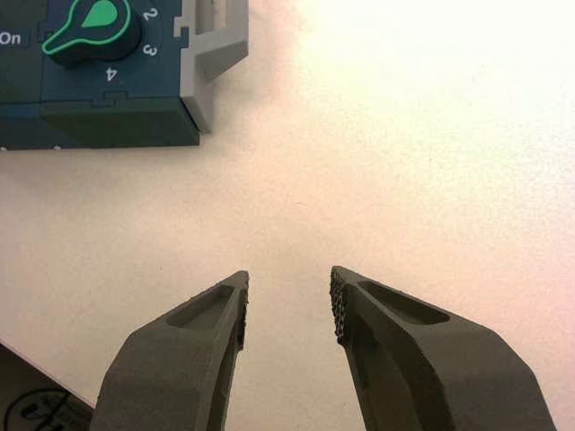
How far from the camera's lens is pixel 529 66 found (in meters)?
0.37

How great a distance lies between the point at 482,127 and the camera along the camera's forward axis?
1.175 ft

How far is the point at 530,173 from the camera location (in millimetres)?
354

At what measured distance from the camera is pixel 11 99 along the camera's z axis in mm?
262

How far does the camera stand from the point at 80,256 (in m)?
0.33

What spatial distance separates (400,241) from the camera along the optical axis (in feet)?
1.12

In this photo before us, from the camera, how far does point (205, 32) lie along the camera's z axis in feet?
0.94

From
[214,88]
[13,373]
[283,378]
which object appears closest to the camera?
[283,378]

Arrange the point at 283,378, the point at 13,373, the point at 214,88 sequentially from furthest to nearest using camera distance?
the point at 13,373 → the point at 214,88 → the point at 283,378

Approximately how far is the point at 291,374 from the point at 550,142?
0.31 metres

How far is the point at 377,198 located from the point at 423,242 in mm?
55

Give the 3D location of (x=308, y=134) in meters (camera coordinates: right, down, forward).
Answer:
(0.019, -0.075, 0.353)

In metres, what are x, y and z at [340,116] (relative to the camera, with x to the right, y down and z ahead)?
(0.048, -0.092, 0.356)

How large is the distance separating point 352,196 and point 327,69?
0.12m

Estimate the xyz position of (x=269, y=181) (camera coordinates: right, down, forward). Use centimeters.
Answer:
(-1.7, -3.1, 34.6)

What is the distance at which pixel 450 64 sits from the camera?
1.200 ft

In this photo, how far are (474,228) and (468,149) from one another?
7.2 centimetres

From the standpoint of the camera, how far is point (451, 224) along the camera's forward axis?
345mm

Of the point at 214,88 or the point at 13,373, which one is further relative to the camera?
the point at 13,373

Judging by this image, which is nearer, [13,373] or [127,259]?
[127,259]

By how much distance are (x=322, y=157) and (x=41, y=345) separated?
0.984 feet

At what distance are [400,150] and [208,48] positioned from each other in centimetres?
18.9
